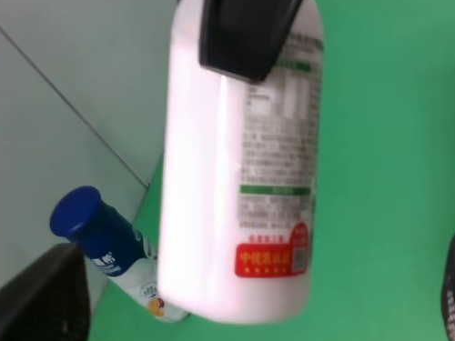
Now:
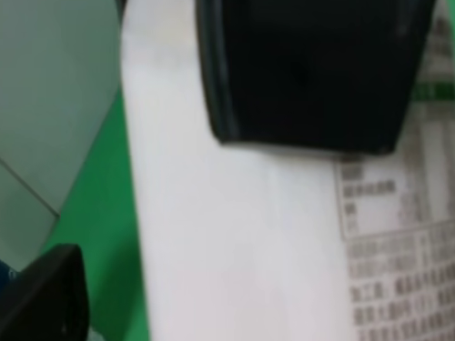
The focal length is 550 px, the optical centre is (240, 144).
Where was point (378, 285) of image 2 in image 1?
moved
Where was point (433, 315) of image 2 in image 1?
moved
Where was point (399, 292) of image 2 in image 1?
moved
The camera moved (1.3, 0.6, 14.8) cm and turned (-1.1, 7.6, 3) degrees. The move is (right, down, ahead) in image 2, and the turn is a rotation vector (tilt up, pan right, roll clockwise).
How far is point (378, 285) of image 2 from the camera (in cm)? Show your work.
Same point in image 1: it moved, so can't triangulate
Depth by eye ≈ 6.8 cm
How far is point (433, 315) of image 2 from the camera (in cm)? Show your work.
Same point in image 1: it moved, so can't triangulate
Depth by eye ≈ 7.1 cm
